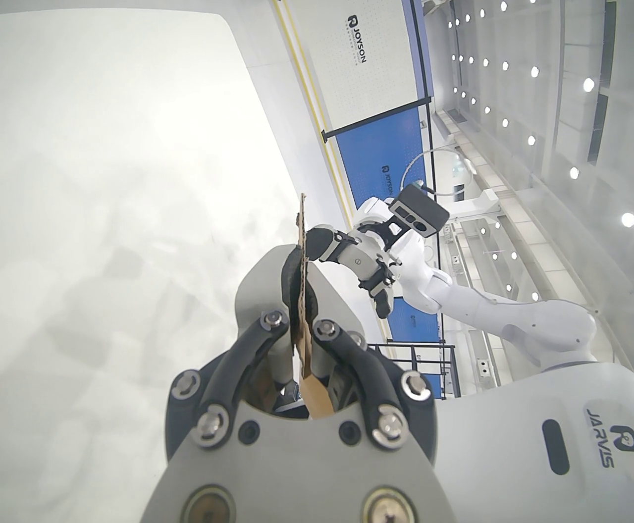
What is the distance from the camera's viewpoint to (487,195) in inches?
201.22

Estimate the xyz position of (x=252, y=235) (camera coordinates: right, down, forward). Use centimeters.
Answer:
(-9.9, -5.9, 46.3)

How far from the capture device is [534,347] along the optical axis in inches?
17.47

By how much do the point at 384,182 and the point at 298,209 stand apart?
9.184 feet

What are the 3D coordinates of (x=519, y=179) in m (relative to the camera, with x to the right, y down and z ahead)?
(4.705, -1.896, 4.876)

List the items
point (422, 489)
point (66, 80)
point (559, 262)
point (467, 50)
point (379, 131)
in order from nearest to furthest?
point (422, 489) → point (66, 80) → point (379, 131) → point (559, 262) → point (467, 50)

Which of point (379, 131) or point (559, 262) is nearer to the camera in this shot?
point (379, 131)

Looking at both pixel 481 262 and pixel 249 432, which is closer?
pixel 249 432

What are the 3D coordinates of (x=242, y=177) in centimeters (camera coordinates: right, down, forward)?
(-11.5, -17.1, 45.3)

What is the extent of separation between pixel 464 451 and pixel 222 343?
42.1 centimetres

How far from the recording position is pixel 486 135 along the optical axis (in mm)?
5469

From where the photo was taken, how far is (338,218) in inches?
123.52

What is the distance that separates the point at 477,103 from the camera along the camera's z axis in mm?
5351

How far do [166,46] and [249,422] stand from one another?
1.533 ft

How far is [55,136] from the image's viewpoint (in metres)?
0.196

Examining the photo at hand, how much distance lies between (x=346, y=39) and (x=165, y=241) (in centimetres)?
298.7

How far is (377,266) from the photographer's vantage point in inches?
12.84

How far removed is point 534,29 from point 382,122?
11.891 feet

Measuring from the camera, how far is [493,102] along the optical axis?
4.899 m

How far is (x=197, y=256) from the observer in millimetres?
340

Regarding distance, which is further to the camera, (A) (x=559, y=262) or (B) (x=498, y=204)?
(B) (x=498, y=204)

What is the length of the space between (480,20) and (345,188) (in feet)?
16.626

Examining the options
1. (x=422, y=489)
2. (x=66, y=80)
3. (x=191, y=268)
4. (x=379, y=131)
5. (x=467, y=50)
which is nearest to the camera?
(x=422, y=489)
